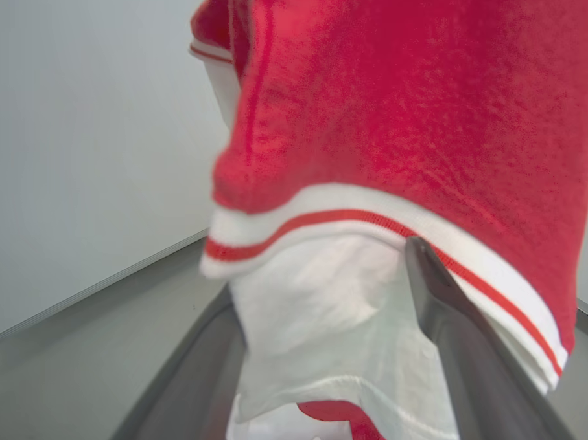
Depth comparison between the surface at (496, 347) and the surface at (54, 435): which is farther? The surface at (54, 435)
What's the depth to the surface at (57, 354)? Roughly 21.4 inches
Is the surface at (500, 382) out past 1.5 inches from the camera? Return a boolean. True
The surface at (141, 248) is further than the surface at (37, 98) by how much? Roughly 7.7 inches
